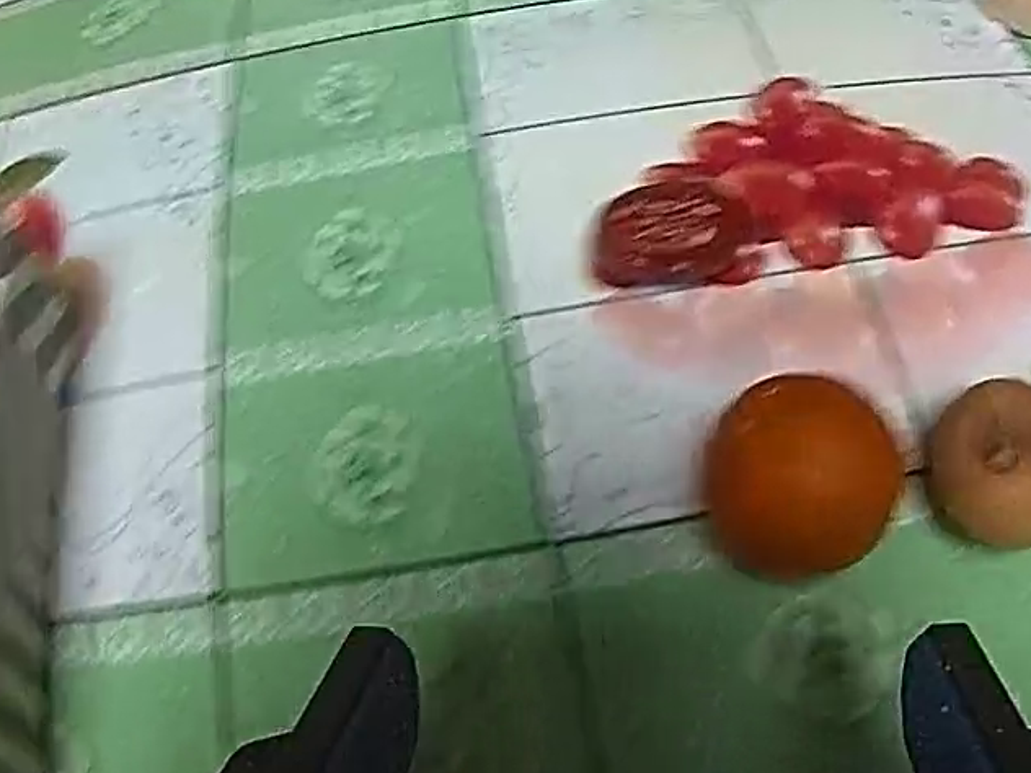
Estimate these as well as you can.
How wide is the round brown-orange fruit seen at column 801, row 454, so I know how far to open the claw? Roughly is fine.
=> 3 centimetres
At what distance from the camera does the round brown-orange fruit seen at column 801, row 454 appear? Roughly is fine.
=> 14 centimetres
